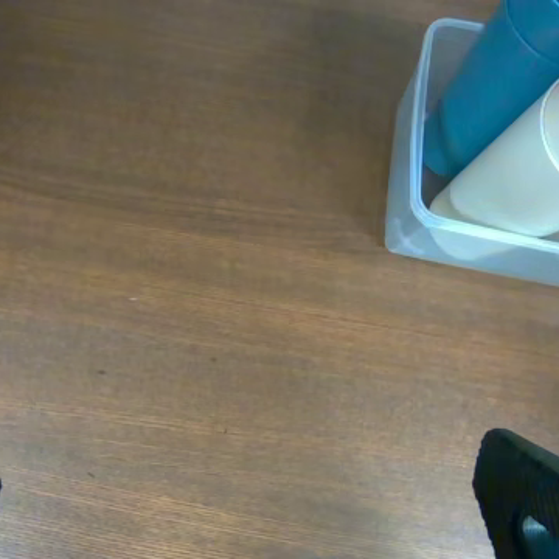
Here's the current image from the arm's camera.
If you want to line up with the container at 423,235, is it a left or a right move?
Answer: Going by the photo, right.
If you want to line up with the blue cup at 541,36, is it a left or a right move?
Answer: Going by the photo, right.
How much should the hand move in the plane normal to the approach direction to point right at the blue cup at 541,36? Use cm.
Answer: The gripper should go 18.1 cm right and 7.2 cm up.
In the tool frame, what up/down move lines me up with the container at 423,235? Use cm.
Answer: It's 6.9 cm down in the gripper's frame.
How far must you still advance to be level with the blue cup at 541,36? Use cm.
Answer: 26.4 cm or so.
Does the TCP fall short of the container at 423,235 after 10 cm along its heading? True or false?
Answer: True.
